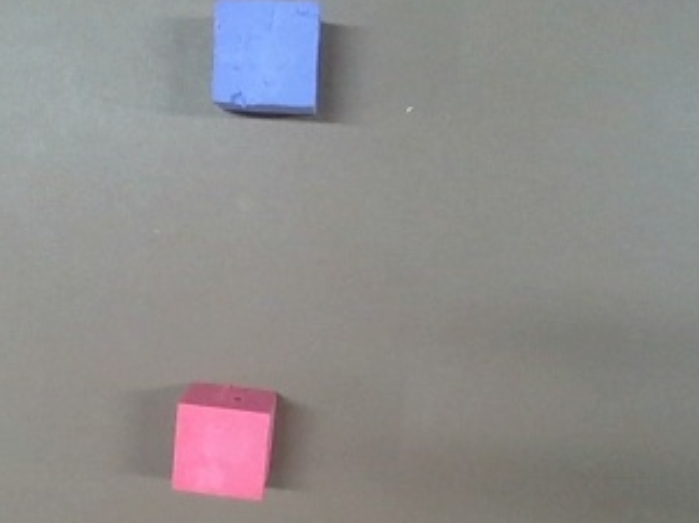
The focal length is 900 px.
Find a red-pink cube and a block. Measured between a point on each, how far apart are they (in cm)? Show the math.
Red-pink cube: pixel (221, 438), depth ≈ 57.4 cm
Block: pixel (263, 36), depth ≈ 52.1 cm
Gap across the image ≈ 23.7 cm
Depth gap = 57.4 - 52.1 = 5.3 cm
Distance = √(gap across the image² + depth gap²) = √(23.7² + 5.3²) = 24.3 cm
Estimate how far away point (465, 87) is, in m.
0.572
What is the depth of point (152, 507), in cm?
64.9
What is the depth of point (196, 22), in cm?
57.5
